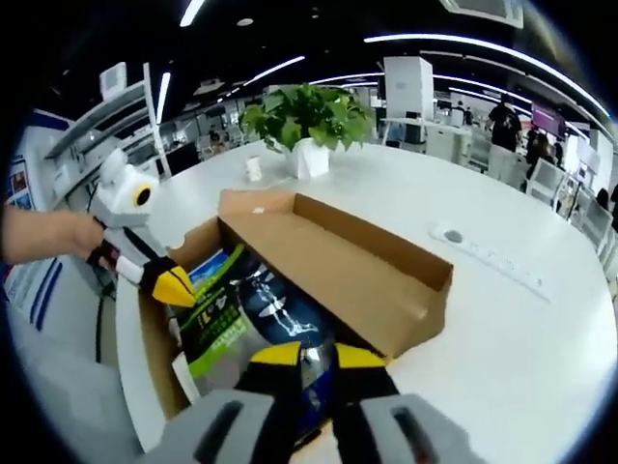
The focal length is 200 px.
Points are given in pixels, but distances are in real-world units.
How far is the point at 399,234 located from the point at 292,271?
9.29 inches

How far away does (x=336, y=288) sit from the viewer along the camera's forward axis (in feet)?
0.58

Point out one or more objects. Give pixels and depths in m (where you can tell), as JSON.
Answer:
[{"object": "potted plant", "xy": [304, 122], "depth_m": 0.453}, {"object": "blue wipes pack", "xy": [207, 269], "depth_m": 0.278}, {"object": "open cardboard shoe box", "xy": [386, 290], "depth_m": 0.194}, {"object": "round white table", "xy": [512, 337]}, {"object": "black-and-green soft pouch", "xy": [210, 324], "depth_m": 0.156}, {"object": "socket strip", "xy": [492, 255]}]

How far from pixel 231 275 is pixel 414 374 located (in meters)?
0.22

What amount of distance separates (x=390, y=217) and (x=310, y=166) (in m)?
0.31

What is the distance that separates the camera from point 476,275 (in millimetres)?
244

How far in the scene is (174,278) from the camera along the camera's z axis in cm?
17.2

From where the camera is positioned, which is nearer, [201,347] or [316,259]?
[201,347]

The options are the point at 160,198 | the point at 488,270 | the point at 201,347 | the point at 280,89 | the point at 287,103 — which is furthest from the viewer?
the point at 160,198

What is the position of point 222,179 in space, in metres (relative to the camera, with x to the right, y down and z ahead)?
(-0.387, -0.285, 0.738)

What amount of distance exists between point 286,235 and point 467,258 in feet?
0.97

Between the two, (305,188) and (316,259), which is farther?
(305,188)

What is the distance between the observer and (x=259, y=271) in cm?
19.2

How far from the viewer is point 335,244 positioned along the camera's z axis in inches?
11.14

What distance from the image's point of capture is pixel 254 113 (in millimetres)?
464

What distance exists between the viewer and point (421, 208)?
0.41m

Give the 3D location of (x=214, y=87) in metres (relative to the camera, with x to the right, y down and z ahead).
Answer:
(-3.020, -4.784, 4.024)

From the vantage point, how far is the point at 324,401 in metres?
0.10
